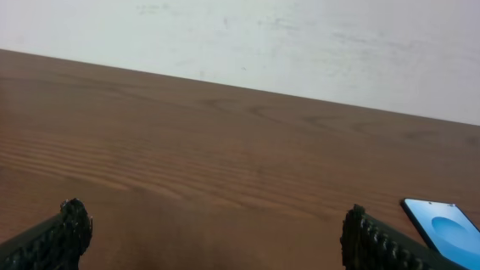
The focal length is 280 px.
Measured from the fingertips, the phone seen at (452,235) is 370 mm away.
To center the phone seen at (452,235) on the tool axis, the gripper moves 278 mm right and 181 mm down.
